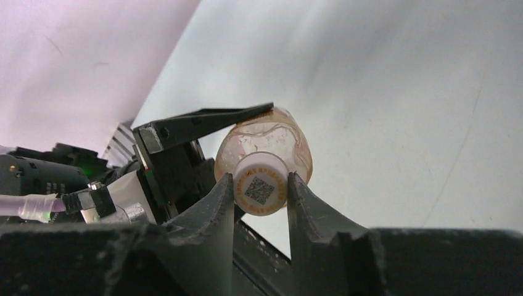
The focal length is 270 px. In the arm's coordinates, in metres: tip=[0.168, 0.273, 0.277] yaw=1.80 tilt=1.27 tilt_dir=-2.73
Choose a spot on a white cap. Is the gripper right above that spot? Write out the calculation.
White cap: pixel (260, 174)
Where the gripper would land: (362, 215)
Offset right in the image: about 0.008 m (as if seen from straight overhead; perspective puts the point's pixel left of the landing spot)
Offset up in the image: about -0.001 m
Image right, in the arm's axes = (cos(yaw), sin(yaw)) = (cos(1.80), sin(1.80)) = (-0.227, 0.974)
Image up, in the arm's axes = (-sin(yaw), cos(yaw)) = (-0.974, -0.227)
Move = offset right * image right + offset up * image up = 0.008 * (-0.227, 0.974) + (-0.001) * (-0.974, -0.227) = (-0.001, 0.008) m
New position = tip + move = (0.168, 0.273) + (-0.001, 0.008) = (0.167, 0.281) m
Distance to move = sqrt((-0.001)^2 + 0.008^2) = 0.008 m
Lined up (within 0.02 m)? 0.008 < 0.02, so yes
